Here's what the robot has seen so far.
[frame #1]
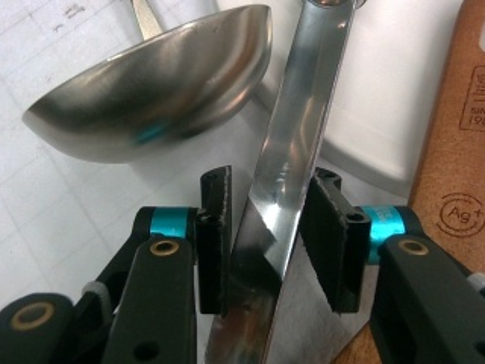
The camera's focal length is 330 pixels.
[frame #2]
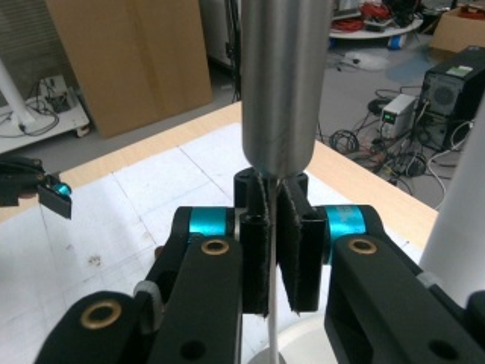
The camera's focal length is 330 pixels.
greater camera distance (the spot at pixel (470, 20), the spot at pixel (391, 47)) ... The spot at pixel (391, 47)
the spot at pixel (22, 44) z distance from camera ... 2.11 m
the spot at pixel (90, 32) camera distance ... 1.60 m
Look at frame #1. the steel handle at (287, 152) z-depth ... 0.08 m
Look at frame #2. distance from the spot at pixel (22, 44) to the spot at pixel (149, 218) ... 2.30 m
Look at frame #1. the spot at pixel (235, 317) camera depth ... 0.08 m
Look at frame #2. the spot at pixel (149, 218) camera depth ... 0.48 m
